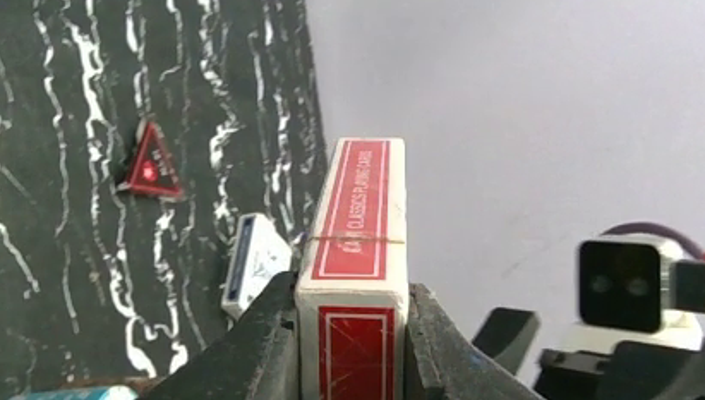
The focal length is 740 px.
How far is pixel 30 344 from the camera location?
412mm

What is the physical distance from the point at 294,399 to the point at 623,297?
26.0 cm

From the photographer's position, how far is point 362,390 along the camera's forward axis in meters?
0.122

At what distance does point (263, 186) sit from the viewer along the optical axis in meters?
0.707

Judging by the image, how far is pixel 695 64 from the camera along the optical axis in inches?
30.71

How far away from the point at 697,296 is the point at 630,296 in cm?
2.8

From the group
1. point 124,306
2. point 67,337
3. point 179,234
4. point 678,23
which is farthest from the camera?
point 678,23

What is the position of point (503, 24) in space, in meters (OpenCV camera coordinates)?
(0.173, -0.200, 0.850)

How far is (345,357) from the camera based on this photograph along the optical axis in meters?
0.121

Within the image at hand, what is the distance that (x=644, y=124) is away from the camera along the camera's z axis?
2.609 feet

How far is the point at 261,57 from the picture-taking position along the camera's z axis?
2.460ft

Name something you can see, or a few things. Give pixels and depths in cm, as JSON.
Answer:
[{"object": "red triangle", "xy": [150, 162], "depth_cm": 53.7}, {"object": "blue deck", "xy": [256, 261], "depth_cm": 63.3}, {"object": "red card deck", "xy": [355, 356], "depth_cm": 12.1}]

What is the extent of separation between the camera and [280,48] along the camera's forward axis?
79.6 cm

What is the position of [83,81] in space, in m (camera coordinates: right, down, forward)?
(-0.177, -0.078, 0.492)

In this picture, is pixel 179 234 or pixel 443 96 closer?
pixel 179 234

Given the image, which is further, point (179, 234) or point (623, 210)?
point (623, 210)

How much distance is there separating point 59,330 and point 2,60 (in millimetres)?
160

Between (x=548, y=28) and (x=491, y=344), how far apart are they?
59.3cm
